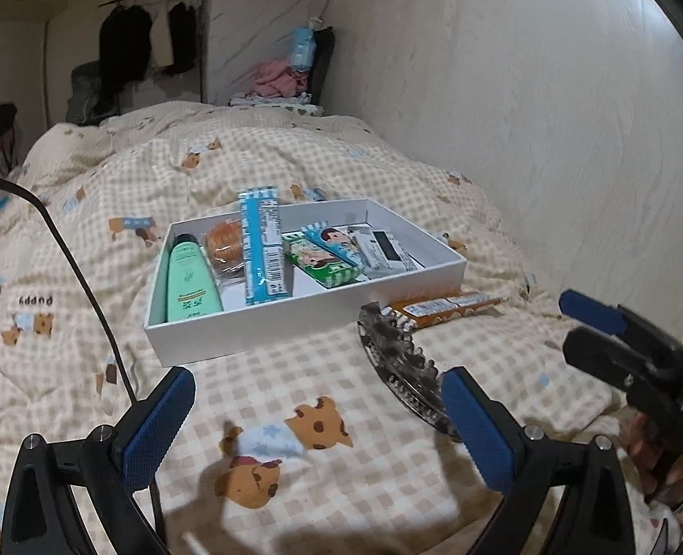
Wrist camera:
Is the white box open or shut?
The white box is open.
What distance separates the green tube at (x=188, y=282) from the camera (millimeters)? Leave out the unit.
236
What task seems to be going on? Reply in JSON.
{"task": "putting small items into a white box on a bed"}
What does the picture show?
Black and blue gripper jaws face a white box of packets, a green tube and other small items on a checked, bear-patterned quilt, with a dark hair clip or comb and an orange packet beside the box.
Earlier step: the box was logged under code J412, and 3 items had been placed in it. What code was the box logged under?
The box was logged under code J412.
